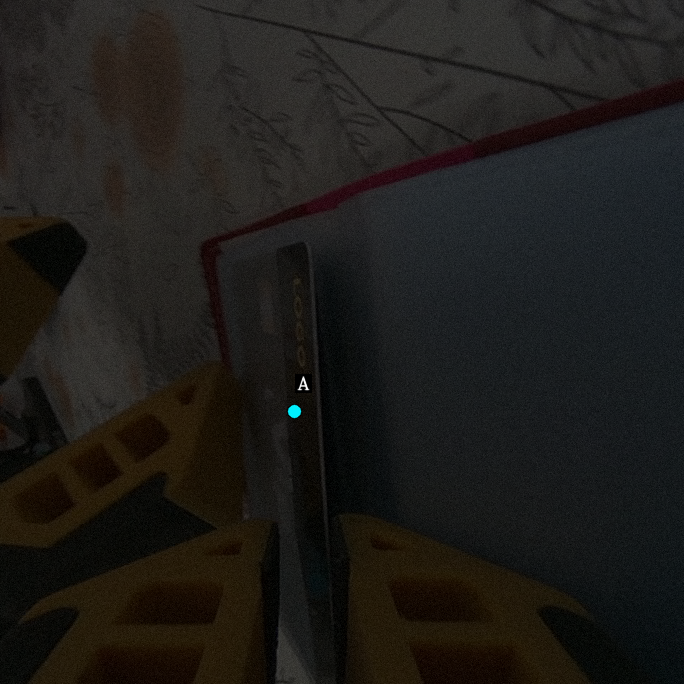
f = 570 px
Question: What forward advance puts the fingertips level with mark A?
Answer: About 2.4 centimetres.

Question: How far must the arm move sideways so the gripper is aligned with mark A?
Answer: Maybe 0.2 centimetres left.

